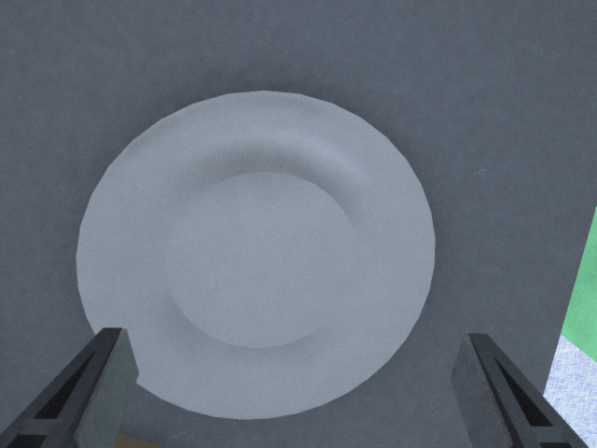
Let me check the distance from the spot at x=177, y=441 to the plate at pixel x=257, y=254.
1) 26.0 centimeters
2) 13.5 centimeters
2
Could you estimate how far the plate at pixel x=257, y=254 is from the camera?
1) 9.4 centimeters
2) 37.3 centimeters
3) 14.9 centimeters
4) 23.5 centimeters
4
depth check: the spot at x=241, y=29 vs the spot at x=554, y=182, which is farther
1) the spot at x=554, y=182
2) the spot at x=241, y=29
1
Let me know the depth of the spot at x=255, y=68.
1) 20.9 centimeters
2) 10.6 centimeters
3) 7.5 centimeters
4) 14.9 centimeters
1
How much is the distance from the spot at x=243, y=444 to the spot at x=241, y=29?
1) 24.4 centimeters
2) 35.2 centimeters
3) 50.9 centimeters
1
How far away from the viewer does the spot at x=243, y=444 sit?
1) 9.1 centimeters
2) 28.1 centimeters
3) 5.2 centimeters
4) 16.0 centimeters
2
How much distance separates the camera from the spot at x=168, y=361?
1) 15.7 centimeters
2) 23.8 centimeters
2
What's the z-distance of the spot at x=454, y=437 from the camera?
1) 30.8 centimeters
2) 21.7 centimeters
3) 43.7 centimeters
1
